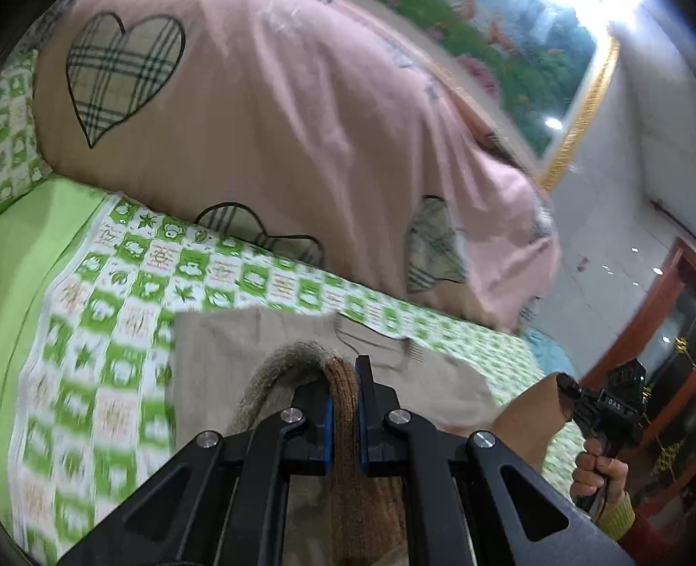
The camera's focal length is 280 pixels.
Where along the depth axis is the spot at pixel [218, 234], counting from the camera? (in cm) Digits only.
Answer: 33.6
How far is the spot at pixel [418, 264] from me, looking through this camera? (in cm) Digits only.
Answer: 50.1
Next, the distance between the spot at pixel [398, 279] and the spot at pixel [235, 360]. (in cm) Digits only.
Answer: 34.5
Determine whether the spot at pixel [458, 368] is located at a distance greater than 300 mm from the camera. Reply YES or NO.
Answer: YES
